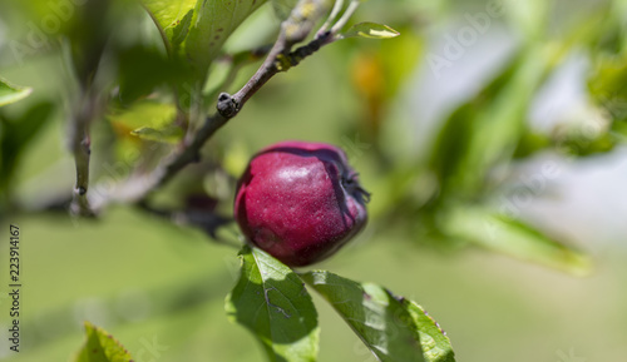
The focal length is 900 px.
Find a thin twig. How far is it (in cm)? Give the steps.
Position in the image: (82, 153)
Edge pixels: (80, 214), (83, 90)
Size in pixels = √((83 − 80)² + (214 − 90)²) = 124 px
Actual size ≈ 4.2 cm
Depth = focal length × actual size ÷ size in pixels = 900 × 4.2 ÷ 124 = 30.5 cm
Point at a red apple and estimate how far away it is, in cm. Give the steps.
Position in the image: (300, 202)
Edge pixels: (235, 201), (365, 203)
Size in pixels = √((365 − 235)² + (203 − 201)²) = 130 px
Actual size ≈ 4.9 cm
Depth = focal length × actual size ÷ size in pixels = 900 × 4.9 ÷ 130 = 33.9 cm
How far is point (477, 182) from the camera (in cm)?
49.2
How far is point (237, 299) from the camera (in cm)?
30.9
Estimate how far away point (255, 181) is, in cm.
34.1
